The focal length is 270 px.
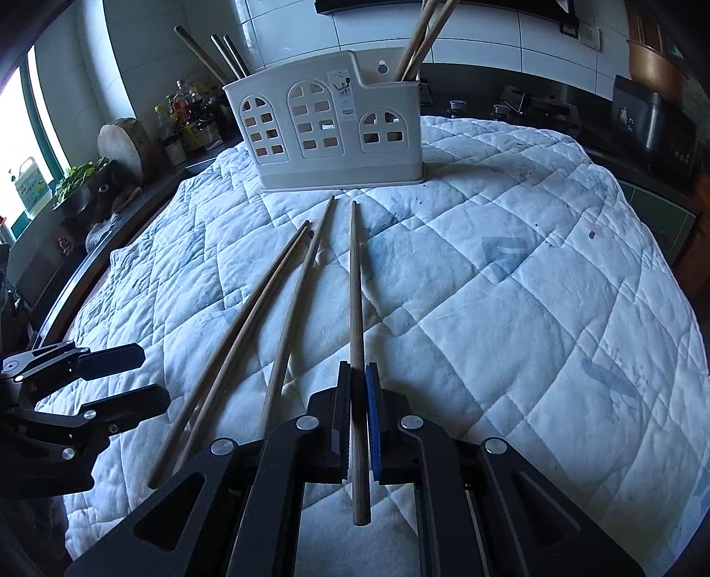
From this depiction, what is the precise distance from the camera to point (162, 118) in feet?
2.090

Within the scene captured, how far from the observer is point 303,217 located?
24.2cm

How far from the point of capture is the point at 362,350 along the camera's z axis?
0.454ft

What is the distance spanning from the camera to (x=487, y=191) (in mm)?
228

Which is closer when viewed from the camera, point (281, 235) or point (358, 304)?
point (358, 304)

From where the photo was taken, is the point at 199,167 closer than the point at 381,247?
No

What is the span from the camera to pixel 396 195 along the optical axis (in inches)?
9.51

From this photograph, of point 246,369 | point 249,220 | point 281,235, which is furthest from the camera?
point 249,220

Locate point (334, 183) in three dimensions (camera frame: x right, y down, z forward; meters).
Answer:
(-0.020, -0.124, 0.266)

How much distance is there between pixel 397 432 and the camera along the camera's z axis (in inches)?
3.06

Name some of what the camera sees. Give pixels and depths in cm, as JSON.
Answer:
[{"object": "single chopstick", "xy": [355, 302], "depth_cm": 15.7}, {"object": "white utensil holder", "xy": [328, 129], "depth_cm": 21.9}]

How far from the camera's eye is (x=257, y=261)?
21.4 cm

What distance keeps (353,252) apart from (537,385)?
0.473 ft

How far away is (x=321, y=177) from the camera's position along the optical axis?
26.3cm

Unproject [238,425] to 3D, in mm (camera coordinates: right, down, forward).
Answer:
(-62, 66, 128)

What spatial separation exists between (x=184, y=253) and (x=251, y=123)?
0.512 feet

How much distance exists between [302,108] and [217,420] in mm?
259

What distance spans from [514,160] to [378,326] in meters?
0.290
